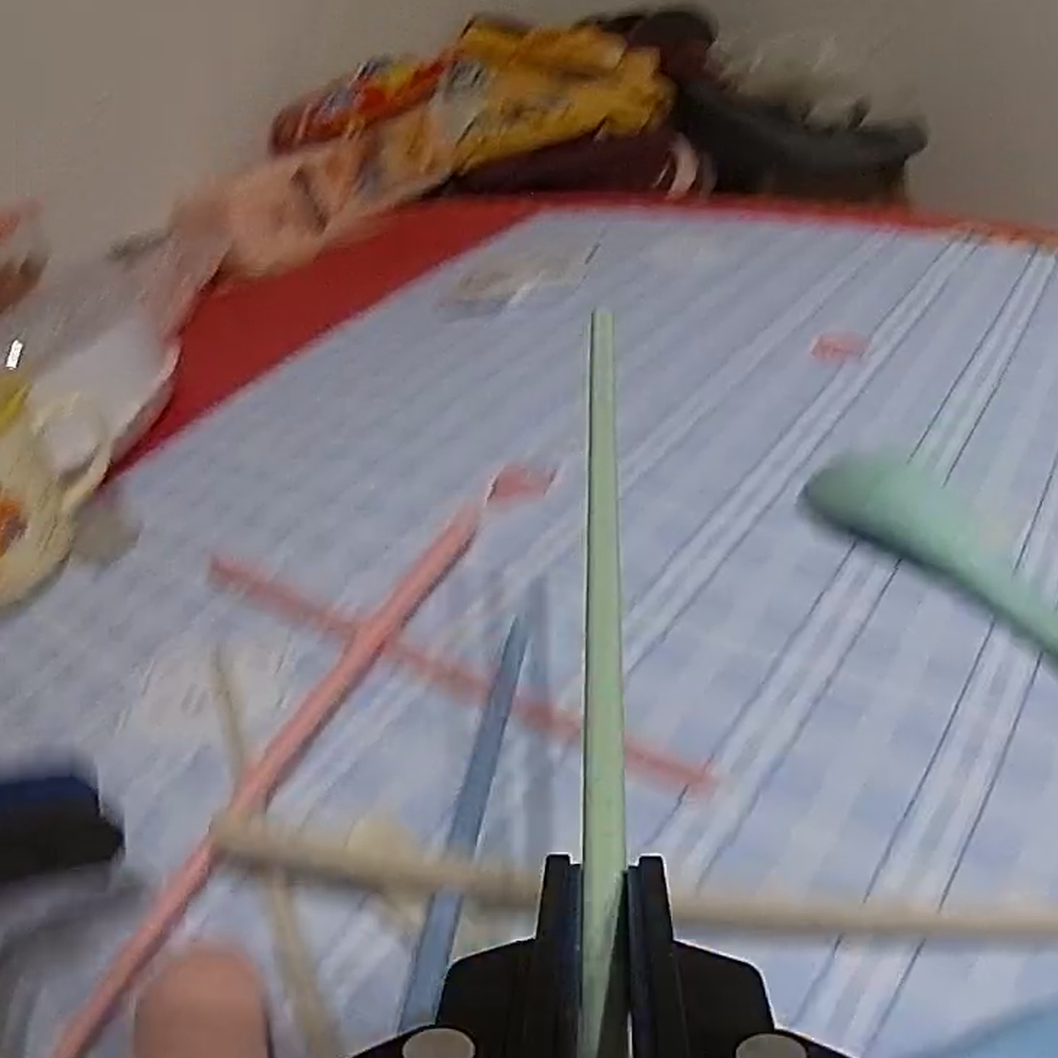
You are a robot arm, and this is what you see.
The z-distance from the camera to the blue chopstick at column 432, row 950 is 19.6 cm.
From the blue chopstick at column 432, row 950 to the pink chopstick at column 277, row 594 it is 16.8 cm.
